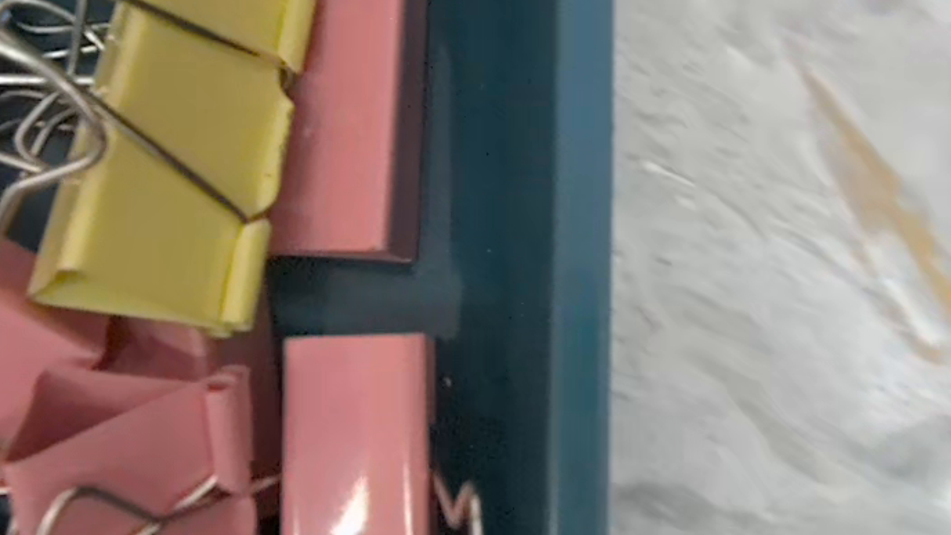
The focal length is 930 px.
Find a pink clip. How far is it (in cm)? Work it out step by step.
Position in the image: (350, 174)
Edges: (302, 71), (424, 78)
Apparent size = sqrt((424 - 302)**2 + (78 - 71)**2) = 122 px
True size ~ 1.6 cm
Depth = focal length * true size / apparent size = 930 * 1.6 / 122 = 12.2 cm
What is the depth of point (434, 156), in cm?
13.4
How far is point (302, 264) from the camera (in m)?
0.13
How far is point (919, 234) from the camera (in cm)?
15.6
